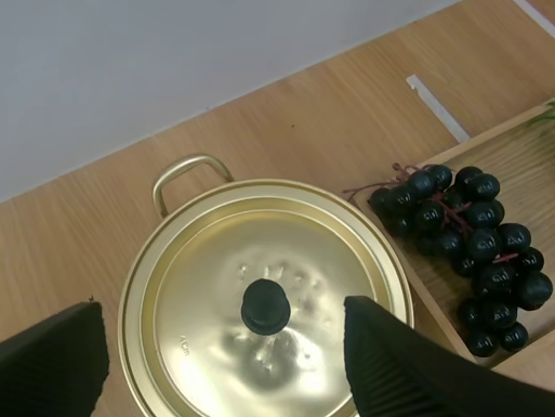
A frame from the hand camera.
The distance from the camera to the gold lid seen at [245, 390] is 0.23 metres.
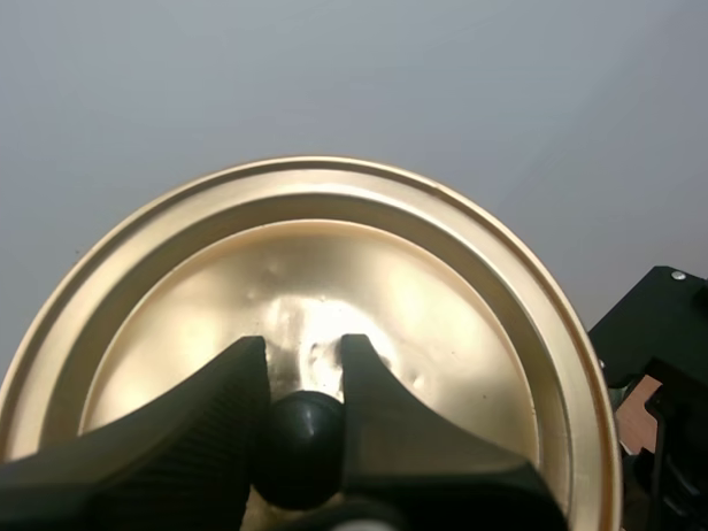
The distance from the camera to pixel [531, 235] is 0.43 metres.
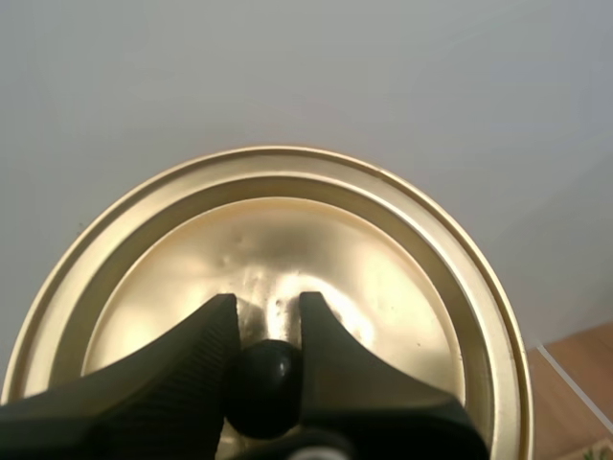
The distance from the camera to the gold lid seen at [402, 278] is 0.15 metres.
